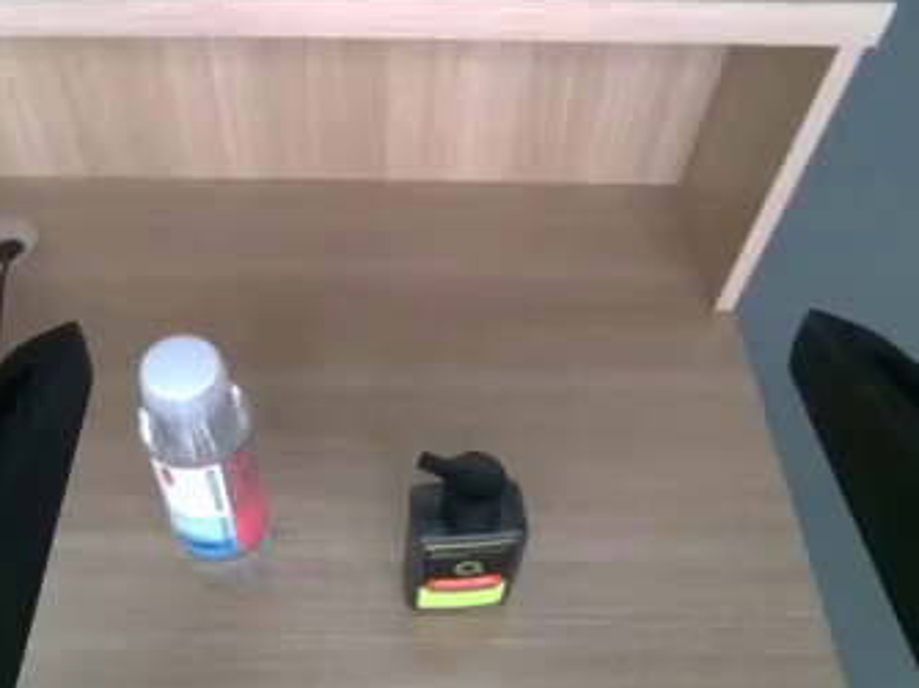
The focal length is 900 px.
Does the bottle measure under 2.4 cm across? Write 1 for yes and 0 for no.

0

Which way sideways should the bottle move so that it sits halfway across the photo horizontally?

Right

